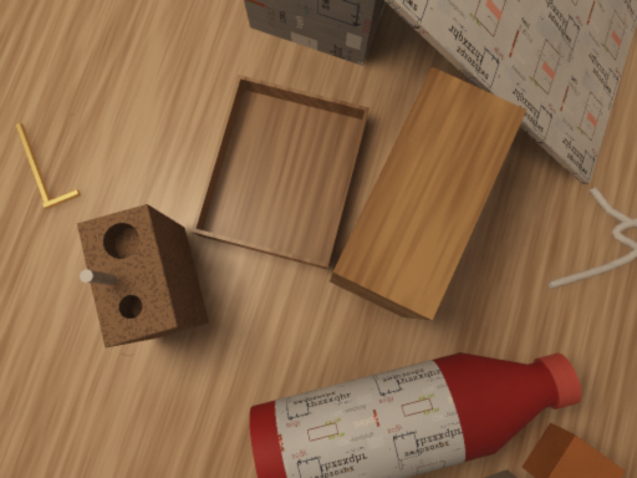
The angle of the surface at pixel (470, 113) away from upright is 90°.
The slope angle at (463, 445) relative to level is 29°.
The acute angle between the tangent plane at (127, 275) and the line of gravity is 90°.
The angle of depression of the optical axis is 82°.
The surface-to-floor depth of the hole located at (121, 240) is 1.6cm.
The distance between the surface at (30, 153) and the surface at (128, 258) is 14.4cm.
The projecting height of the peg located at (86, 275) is 2.9cm.
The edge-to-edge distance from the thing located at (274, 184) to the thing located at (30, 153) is 8.4cm.
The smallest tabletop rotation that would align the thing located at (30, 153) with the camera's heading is 25°.
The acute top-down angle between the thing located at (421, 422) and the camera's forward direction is 75°.
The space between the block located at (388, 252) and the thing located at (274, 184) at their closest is 0.4cm.
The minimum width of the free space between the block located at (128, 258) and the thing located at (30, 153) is 4.6cm.
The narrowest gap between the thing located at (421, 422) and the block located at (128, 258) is 5.7cm.
